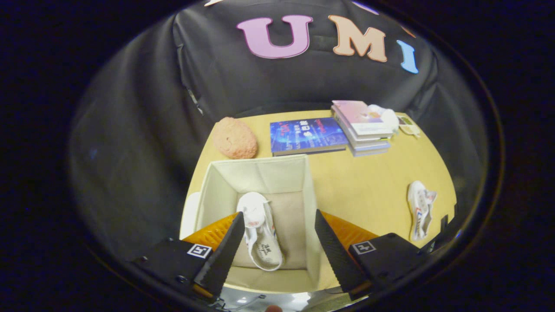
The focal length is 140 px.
> is the camera less than 200 mm away from the blue book
Return a boolean.
false
> Which is farther away in this picture, the point at (366, 232) or the storage box?
the storage box
> Give the pixel coordinates of the yellow table.
(368, 182)
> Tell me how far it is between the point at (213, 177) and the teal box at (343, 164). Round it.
no teal box visible
> What is the depth value of the point at (324, 164)? A rough figure will do.
441 mm
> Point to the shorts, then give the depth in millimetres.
shorts not found
